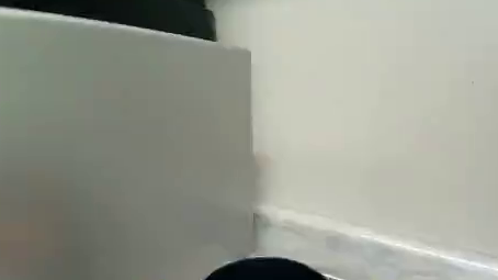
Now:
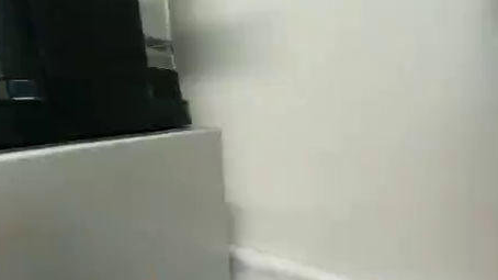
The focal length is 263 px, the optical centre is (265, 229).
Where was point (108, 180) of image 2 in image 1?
[126, 78]
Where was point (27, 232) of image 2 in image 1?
[31, 119]
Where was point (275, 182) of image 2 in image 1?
[309, 123]
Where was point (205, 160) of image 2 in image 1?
[234, 85]
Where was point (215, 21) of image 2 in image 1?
out of view
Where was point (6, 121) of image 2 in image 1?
out of view
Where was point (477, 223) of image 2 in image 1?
out of view
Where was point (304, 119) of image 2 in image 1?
[348, 40]
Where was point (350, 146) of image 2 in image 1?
[403, 71]
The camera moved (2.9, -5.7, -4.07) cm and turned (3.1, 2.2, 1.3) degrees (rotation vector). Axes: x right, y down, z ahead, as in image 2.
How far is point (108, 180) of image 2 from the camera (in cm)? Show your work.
Same point in image 1: (126, 78)
Lens distortion: small
Corrected for the turn = (126, 78) rotated by (-3.1, -2.2, -1.3) degrees = (114, 97)
Parallax in y = 97 − 180 = -83 px
Pixels from centre = 97 − 229 = -132 px
Depth = (focal length × move down − pixels from centre × move ahead) / parallax = (263 × (-5.7) − (-132) × (-4.07)) / (-83) = (-1499.1 − 537.24) / (-83) = -2036.34 / (-83) = 24.5 cm
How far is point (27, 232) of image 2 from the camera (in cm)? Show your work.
Same point in image 1: (31, 119)
Lens distortion: small
Corrected for the turn = (31, 119) rotated by (-3.1, -2.2, -1.3) degrees = (15, 137)
Parallax in y = 137 − 232 = -95 px
Pixels from centre = 137 − 229 = -92 px
Depth = (focal length × move down − pixels from centre × move ahead) / parallax = (263 × (-5.7) − (-92) × (-4.07)) / (-95) = (-1499.1 − 374.44) / (-95) = -1873.54 / (-95) = 19.7 cm
